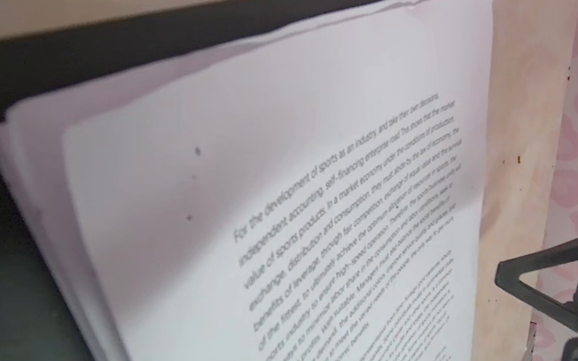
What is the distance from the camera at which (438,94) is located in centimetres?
18.7

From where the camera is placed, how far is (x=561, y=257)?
25.0cm

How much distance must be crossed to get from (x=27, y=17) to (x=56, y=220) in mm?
30

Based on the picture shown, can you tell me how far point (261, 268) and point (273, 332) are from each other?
21 millimetres

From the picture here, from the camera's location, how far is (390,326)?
0.618ft

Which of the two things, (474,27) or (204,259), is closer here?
(204,259)

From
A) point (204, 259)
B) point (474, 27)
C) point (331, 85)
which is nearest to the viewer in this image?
point (204, 259)

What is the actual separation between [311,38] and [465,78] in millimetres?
114

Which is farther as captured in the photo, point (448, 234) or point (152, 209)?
point (448, 234)

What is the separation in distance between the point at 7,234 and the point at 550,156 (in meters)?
0.527

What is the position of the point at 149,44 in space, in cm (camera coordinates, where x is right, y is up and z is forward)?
(-2.6, 2.4, 9.1)

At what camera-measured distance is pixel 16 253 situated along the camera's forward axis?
0.254ft

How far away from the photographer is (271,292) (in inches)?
4.81

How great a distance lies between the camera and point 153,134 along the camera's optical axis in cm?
9.0

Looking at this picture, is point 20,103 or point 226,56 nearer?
point 20,103

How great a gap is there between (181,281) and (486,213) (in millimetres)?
261

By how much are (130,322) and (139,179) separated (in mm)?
27

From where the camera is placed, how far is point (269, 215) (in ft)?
0.387

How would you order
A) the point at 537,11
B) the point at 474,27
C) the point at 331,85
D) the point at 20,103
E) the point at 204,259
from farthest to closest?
1. the point at 537,11
2. the point at 474,27
3. the point at 331,85
4. the point at 204,259
5. the point at 20,103

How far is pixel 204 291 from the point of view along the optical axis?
0.341ft

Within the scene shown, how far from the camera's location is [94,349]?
8.7 centimetres

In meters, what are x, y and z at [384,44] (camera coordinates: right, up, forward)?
(0.033, 0.043, 0.150)

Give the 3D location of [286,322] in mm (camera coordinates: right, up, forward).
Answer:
(0, -41, 130)
